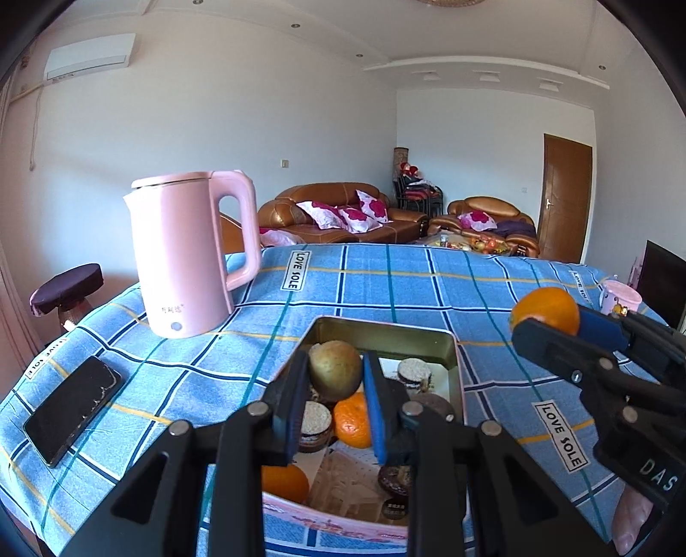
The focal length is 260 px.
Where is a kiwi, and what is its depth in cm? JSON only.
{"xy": [334, 360], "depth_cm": 10.9}
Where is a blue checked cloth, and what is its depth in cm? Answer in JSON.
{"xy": [198, 379], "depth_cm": 23.8}
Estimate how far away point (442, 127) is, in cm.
347.8
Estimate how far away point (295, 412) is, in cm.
8.4
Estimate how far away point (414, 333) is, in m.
0.263
